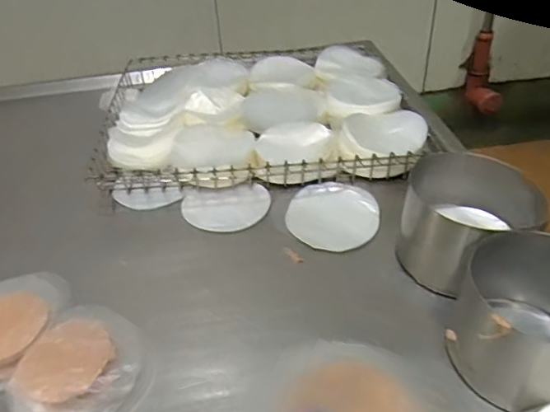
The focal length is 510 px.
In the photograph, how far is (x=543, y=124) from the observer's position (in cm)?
232.5

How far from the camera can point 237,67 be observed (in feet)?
3.290

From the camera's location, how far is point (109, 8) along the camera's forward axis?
1.950 metres

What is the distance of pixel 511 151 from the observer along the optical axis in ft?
7.785

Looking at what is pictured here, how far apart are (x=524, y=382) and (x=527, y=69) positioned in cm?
225.2

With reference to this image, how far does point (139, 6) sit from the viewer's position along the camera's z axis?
6.424 feet

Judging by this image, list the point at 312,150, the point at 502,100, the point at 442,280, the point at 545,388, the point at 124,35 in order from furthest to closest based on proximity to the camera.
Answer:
1. the point at 502,100
2. the point at 124,35
3. the point at 312,150
4. the point at 442,280
5. the point at 545,388

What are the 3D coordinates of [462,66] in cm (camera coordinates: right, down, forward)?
(82.2, -61.2, 221.6)

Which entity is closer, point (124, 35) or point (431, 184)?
point (431, 184)

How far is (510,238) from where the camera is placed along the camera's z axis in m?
0.503

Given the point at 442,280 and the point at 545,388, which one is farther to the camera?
the point at 442,280

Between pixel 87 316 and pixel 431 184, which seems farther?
pixel 431 184

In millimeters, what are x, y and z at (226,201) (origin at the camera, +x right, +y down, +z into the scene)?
(-70, -7, 736)

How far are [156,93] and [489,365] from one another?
756 mm

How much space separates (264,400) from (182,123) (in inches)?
19.90

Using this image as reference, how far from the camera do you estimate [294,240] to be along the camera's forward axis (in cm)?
65.9

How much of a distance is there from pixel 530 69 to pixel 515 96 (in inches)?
6.47

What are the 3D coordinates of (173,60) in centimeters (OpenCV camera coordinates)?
(-20.9, -29.9, 103.9)

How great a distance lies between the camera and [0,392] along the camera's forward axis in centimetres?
50.2

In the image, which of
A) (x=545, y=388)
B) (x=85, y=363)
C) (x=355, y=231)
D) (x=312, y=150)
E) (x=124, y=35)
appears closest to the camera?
(x=545, y=388)

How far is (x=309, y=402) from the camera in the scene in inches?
15.20

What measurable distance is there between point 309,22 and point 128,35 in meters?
0.850

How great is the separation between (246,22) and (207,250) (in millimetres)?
1799
